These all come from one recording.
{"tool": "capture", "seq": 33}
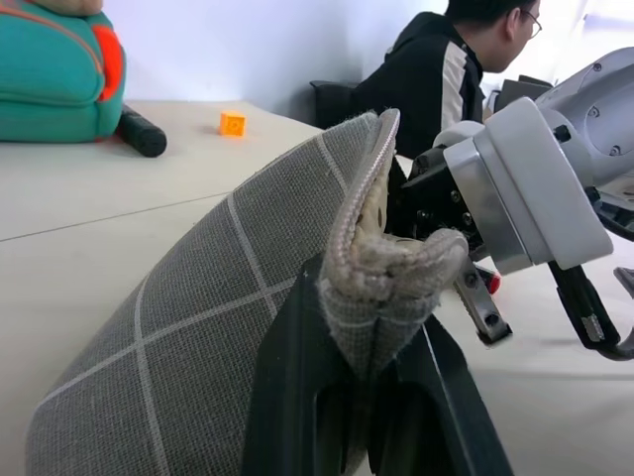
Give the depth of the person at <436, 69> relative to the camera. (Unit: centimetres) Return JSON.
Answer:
{"value_cm": 95.2}
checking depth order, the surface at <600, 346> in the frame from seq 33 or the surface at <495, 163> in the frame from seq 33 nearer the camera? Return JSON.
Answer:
{"value": "surface at <495, 163> in the frame from seq 33"}
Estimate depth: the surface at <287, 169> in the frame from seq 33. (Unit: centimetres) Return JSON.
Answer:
{"value_cm": 12.1}
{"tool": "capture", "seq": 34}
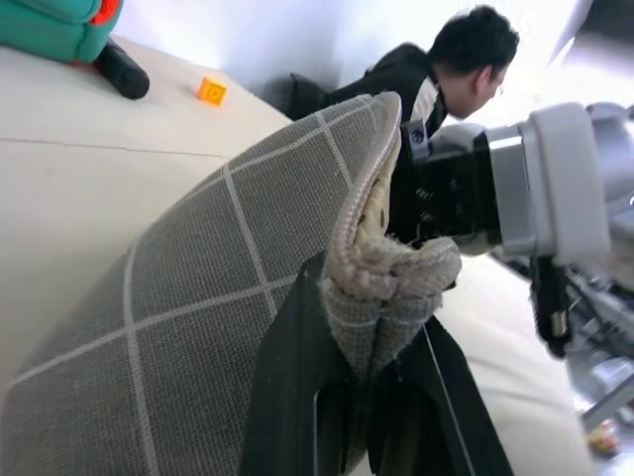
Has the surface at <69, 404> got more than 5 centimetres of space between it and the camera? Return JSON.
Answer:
{"value": true}
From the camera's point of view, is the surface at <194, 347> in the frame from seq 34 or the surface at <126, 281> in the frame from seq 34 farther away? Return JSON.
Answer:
{"value": "surface at <126, 281> in the frame from seq 34"}
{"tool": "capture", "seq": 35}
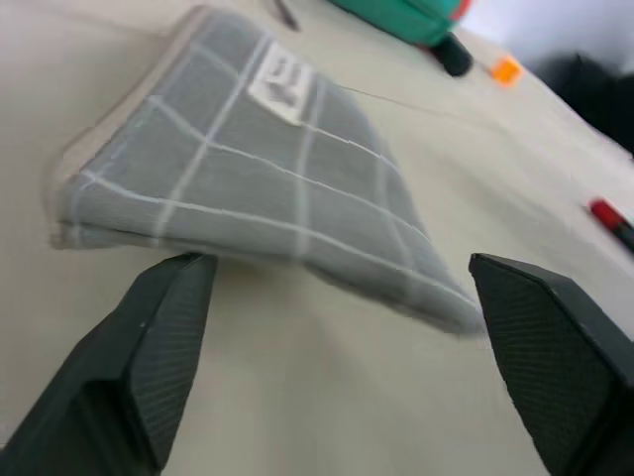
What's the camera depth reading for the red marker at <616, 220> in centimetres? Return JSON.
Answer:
{"value_cm": 38.9}
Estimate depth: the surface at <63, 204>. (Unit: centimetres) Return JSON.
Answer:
{"value_cm": 8.4}
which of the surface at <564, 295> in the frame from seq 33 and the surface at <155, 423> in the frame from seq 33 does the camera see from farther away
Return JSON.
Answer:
{"value": "surface at <564, 295> in the frame from seq 33"}
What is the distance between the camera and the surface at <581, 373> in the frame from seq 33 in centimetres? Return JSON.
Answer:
{"value_cm": 24.9}
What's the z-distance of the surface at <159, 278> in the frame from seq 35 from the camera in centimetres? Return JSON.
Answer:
{"value_cm": 7.4}
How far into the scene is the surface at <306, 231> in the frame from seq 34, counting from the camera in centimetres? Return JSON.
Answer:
{"value_cm": 11.2}
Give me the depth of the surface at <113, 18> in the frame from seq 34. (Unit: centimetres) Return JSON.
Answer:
{"value_cm": 40.3}
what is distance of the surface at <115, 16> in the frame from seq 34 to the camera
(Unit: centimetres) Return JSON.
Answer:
{"value_cm": 40.3}
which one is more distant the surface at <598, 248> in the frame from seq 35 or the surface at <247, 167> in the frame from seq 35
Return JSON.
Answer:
{"value": "surface at <598, 248> in the frame from seq 35"}
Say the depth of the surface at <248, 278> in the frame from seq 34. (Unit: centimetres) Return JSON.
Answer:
{"value_cm": 10.8}
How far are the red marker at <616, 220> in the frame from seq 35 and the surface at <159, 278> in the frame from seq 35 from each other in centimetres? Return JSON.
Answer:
{"value_cm": 46.5}
